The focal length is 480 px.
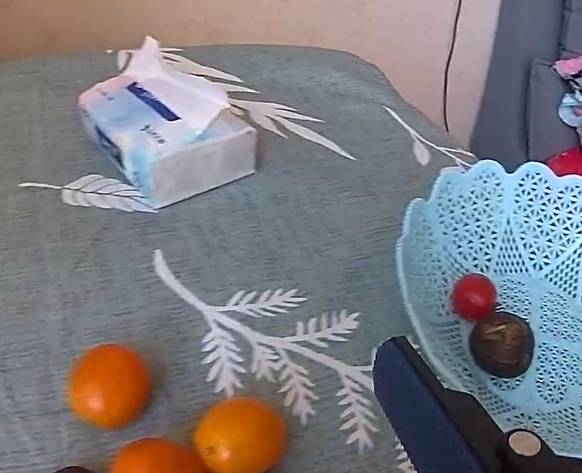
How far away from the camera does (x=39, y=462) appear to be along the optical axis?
0.181 metres

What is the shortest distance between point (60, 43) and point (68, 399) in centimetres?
101.0

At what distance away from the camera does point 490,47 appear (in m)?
1.432

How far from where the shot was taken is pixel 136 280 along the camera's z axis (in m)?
0.274

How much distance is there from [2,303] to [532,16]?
160.3cm

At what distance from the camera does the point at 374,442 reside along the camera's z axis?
0.224m

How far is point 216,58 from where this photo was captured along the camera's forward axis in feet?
1.626

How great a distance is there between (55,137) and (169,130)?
0.133 m

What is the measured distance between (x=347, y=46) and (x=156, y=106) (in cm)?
103.4

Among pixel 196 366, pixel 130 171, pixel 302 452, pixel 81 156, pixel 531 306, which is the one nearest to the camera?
pixel 302 452

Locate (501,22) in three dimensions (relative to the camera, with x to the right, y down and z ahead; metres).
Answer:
(0.727, -0.666, 1.362)

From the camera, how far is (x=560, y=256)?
31.4cm

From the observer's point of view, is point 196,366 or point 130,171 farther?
point 130,171

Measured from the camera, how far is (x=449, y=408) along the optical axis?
87mm

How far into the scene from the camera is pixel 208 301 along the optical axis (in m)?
0.272

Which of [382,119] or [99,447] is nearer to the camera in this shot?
[99,447]

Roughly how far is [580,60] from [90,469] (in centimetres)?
161.9

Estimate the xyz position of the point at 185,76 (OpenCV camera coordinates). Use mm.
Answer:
(-75, -118, 334)

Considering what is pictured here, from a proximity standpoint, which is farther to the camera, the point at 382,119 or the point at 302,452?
the point at 382,119

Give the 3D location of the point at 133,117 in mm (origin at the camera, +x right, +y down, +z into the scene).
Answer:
(-113, -87, 330)

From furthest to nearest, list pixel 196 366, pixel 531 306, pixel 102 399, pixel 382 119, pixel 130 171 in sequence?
pixel 382 119 → pixel 130 171 → pixel 531 306 → pixel 196 366 → pixel 102 399

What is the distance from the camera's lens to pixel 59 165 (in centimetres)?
34.7

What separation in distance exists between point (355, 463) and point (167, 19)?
1.059 meters
